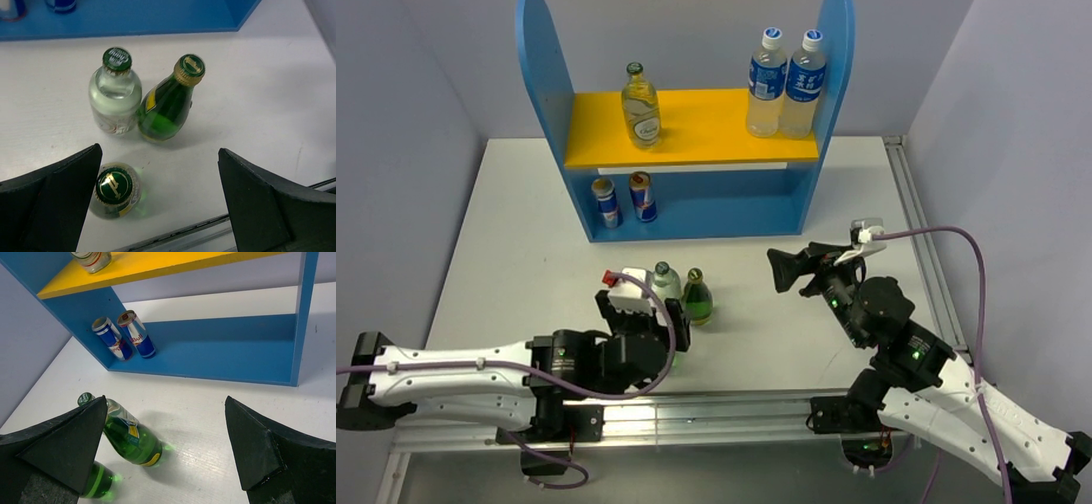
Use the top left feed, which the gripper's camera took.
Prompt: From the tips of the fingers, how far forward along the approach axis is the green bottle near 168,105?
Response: 0.087 m

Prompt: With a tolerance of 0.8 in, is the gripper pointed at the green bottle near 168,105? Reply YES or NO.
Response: NO

